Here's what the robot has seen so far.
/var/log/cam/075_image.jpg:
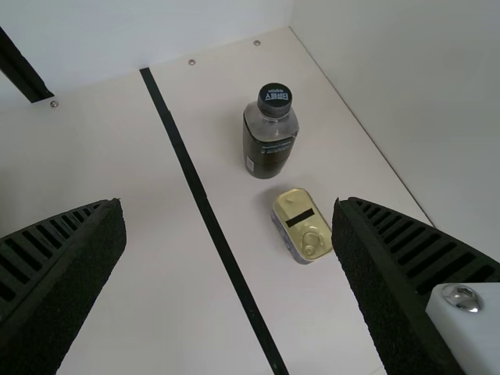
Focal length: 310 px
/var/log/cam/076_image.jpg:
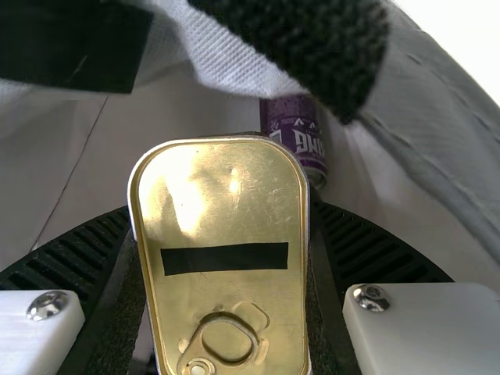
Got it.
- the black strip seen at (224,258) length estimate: 1.6 inches
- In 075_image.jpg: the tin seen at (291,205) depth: 16.9 inches
